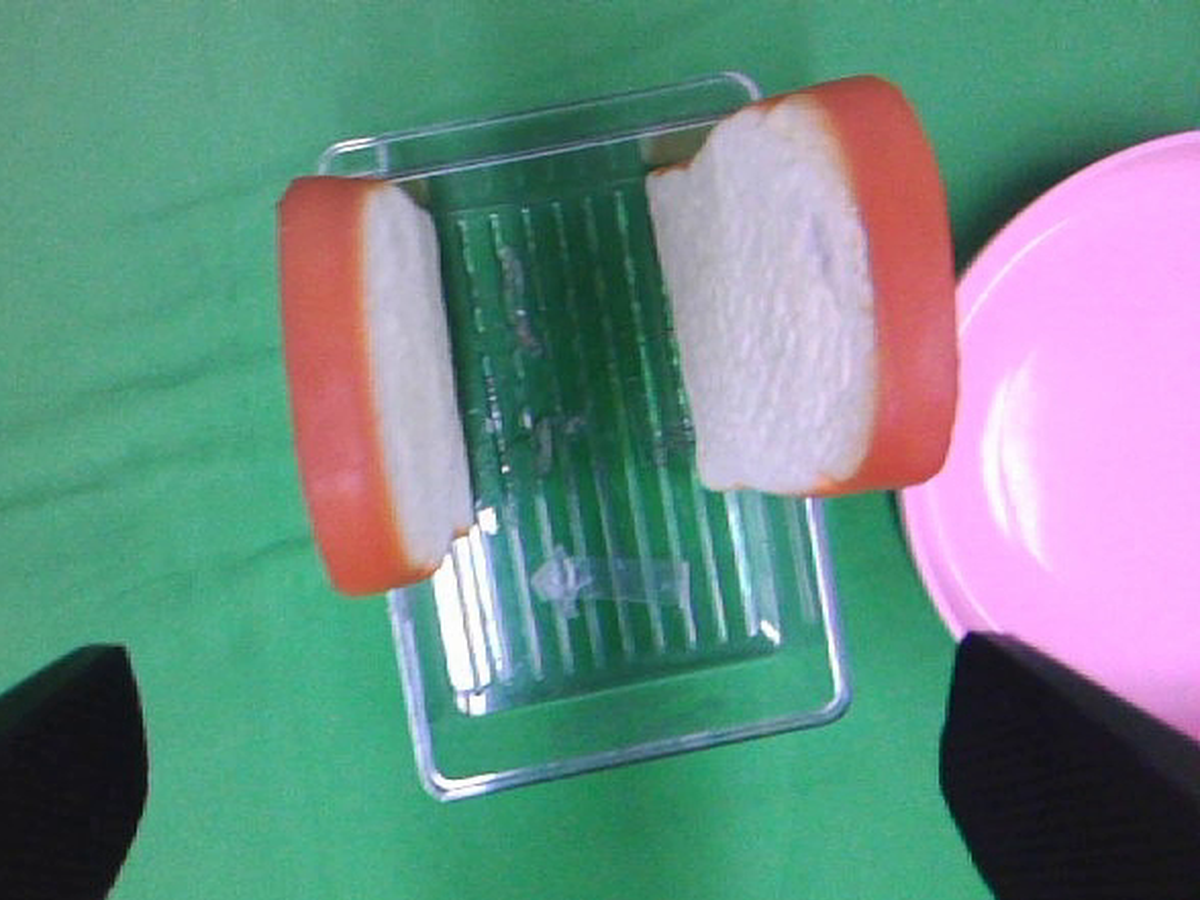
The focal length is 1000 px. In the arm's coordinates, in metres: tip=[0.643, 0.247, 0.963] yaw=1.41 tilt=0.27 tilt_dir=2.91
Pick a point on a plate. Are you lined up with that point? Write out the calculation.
Plate: at (1052, 531)
Going straight down, the gripper lands at: (516, 471)
Offset right in the picture ≈ 0.187 m
Offset up in the picture ≈ -0.017 m
Picture right, in the arm's axes = (cos(yaw), sin(yaw)) = (cos(1.41), sin(1.41)) = (0.160, 0.987)
Picture up, in the arm's axes = (-sin(yaw), cos(yaw)) = (-0.987, 0.160)
Move = offset right × picture right + offset up × picture up = 0.187 × (0.160, 0.987) + (-0.017) × (-0.987, 0.160) = (0.047, 0.182) m
New position = tip + move = (0.643, 0.247) + (0.047, 0.182) = (0.690, 0.429) m
Distance to move = √(0.047² + 0.182²) = 0.188 m
Lined up (within 0.02 m)? 0.188 ≥ 0.02, so no
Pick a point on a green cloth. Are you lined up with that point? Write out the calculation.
Green cloth: at (94, 484)
Going straight down, the gripper lands at: (516, 471)
Offset right in the picture ≈ -0.145 m
Offset up in the picture ≈ -0.006 m
Picture right, in the arm's axes = (cos(yaw), sin(yaw)) = (cos(1.41), sin(1.41)) = (0.160, 0.987)
Picture up, in the arm's axes = (-sin(yaw), cos(yaw)) = (-0.987, 0.160)
Move = offset right × picture right + offset up × picture up = -0.145 × (0.160, 0.987) + (-0.006) × (-0.987, 0.160) = (-0.017, -0.144) m
New position = tip + move = (0.643, 0.247) + (-0.017, -0.144) = (0.626, 0.103) m
Distance to move = √((-0.017)² + (-0.144)²) = 0.145 m
Lined up (within 0.02 m)? 0.145 ≥ 0.02, so no
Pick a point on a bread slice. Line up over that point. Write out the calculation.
Bread slice: at (803, 229)
Going straight down, the gripper lands at: (516, 471)
Offset right in the picture ≈ 0.064 m
Offset up in the picture ≈ 0.072 m
Picture right, in the arm's axes = (cos(yaw), sin(yaw)) = (cos(1.41), sin(1.41)) = (0.160, 0.987)
Picture up, in the arm's axes = (-sin(yaw), cos(yaw)) = (-0.987, 0.160)
Move = offset right × picture right + offset up × picture up = 0.064 × (0.160, 0.987) + 0.072 × (-0.987, 0.160) = (-0.061, 0.075) m
New position = tip + move = (0.643, 0.247) + (-0.061, 0.075) = (0.582, 0.322) m
Distance to move = √((-0.061)² + 0.075²) = 0.097 m
Already lined up (within 0.02 m)? 0.097 ≥ 0.02, so no
